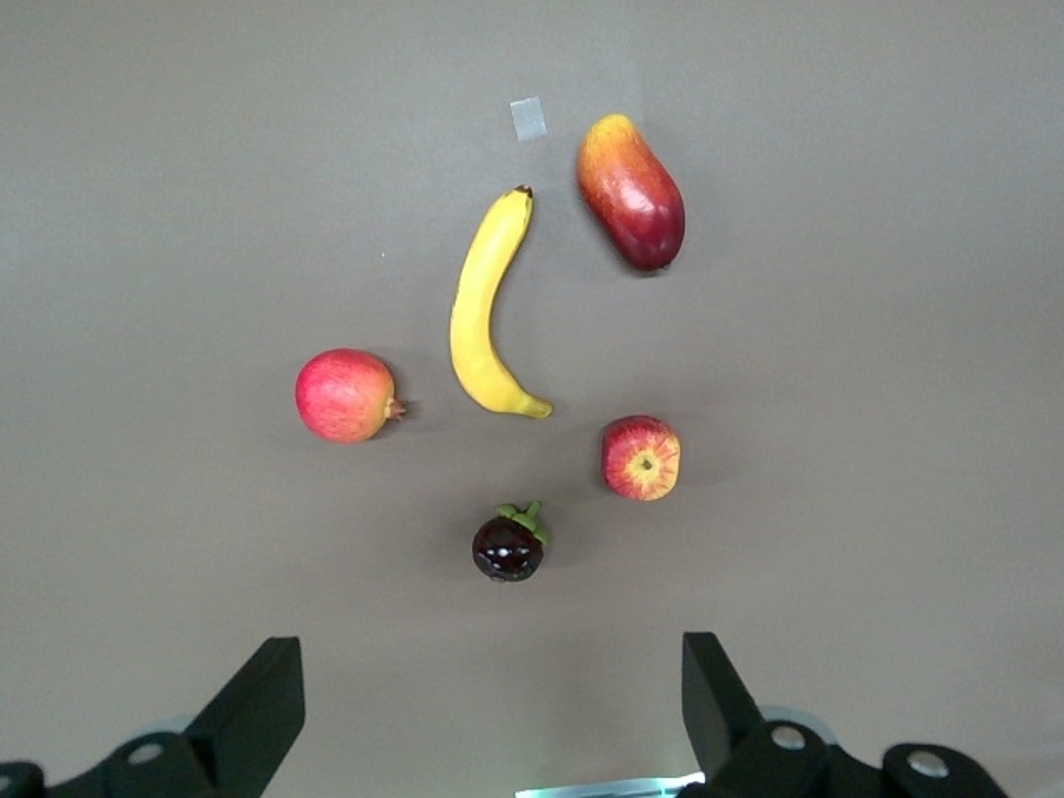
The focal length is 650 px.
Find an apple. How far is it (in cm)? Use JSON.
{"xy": [640, 458], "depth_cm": 51.0}
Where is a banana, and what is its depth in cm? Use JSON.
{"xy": [486, 306], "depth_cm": 51.5}
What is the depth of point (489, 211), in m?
0.508
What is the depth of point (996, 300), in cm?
54.7
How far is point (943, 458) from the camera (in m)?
0.578
